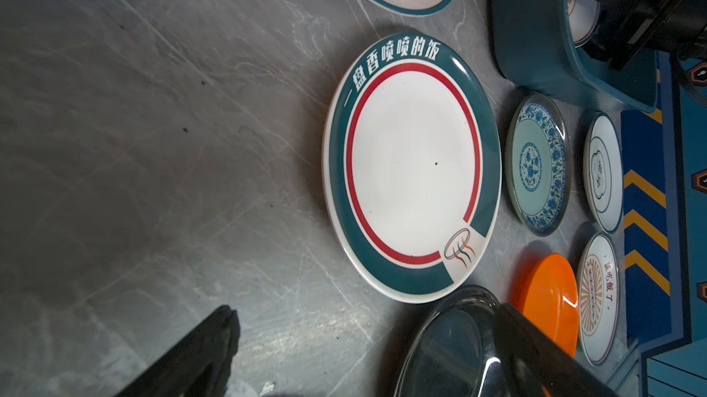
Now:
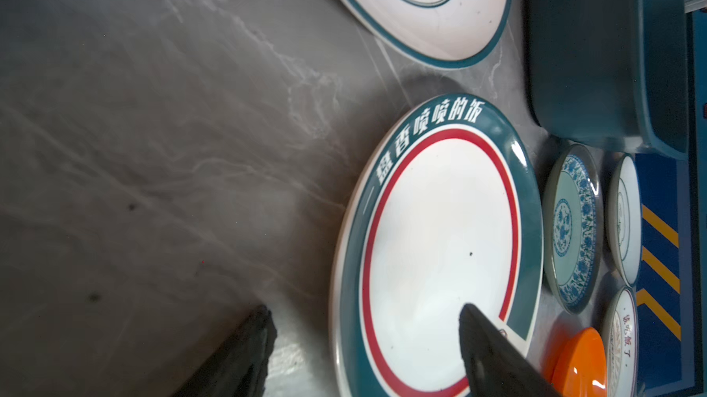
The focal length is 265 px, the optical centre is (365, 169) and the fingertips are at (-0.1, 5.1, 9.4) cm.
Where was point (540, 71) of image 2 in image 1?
[499, 30]
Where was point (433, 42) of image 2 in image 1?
out of view
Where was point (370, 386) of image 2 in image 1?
[356, 233]
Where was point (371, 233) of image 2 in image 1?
[351, 125]
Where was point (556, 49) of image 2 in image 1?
[509, 9]
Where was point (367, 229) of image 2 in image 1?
[348, 120]
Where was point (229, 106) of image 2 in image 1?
[255, 31]
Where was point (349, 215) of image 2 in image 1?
[331, 107]
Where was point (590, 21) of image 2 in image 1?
out of view
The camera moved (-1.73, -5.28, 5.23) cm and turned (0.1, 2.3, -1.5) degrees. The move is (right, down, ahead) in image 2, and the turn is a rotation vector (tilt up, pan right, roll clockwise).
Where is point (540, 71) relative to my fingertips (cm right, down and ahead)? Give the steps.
Match in image 1: (499, 30)
Lens distortion: small
Without the rotation = (499, 30) rotated by (-0.1, -2.3, 1.5) degrees = (489, 37)
Disparity in x = 489 − 540 = -51 px
Pixels from centre = 489 − 365 = 124 px
Depth = (focal length × move right − pixels from centre × move ahead) / disparity = (265 × (-1.73) − 124 × 5.23) / (-51) = (-458.45 − 648.52) / (-51) = -1106.97 / (-51) = 21.7 cm
Right of the camera ≈ 14.4 cm
Down from the camera ≈ -7.5 cm
From the fingertips = (right, down, depth) − fingertips = (14.4, -7.5, 21.7) − (-0.1, 5.1, 9.4) = (14.5, -12.6, 12.3) cm
If I closed now, would that point be between the fingertips? no
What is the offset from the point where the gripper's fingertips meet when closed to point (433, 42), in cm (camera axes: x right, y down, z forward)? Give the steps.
Match in image 1: out of view, so can't triangulate
Depth by eye ≈ 14.0 cm
Right of the camera ≈ 3.6 cm
Down from the camera ≈ -6.3 cm
From the fingertips = (right, down, depth) − fingertips = (3.6, -6.3, 14.0) − (-0.1, 5.1, 9.4) = (3.7, -11.4, 4.6) cm
If I closed now, would that point be between the fingertips? no
